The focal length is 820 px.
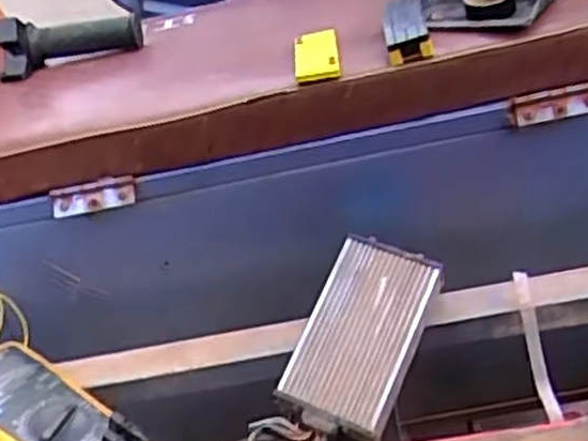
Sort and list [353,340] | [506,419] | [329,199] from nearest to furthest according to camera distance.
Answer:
1. [353,340]
2. [329,199]
3. [506,419]

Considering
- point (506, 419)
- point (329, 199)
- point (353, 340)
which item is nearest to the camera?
point (353, 340)

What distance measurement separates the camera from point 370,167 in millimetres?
712

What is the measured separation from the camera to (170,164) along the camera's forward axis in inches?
27.63

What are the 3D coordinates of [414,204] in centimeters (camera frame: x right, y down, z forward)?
(10.9, -1.4, 73.9)

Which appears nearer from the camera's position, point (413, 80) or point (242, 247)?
point (413, 80)

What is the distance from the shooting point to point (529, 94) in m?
0.673

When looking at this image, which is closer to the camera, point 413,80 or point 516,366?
point 413,80

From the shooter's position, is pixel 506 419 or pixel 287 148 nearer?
pixel 287 148

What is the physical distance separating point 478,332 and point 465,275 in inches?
4.35

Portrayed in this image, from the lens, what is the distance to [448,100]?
67.5 cm

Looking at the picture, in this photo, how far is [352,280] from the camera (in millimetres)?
667

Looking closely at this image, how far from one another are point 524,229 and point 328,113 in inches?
8.91

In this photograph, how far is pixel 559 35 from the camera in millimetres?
655

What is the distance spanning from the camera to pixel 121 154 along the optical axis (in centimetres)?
69.2

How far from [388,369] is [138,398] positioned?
8.88 inches

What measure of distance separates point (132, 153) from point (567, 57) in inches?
14.58

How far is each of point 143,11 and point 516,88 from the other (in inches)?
32.44

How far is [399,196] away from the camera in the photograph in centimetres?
73.3

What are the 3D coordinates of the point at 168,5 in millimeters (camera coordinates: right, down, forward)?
(-210, -357, 1343)

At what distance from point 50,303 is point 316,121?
30.9 centimetres

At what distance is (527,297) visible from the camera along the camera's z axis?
67.3cm

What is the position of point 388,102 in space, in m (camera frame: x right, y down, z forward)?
(0.079, -0.098, 0.675)
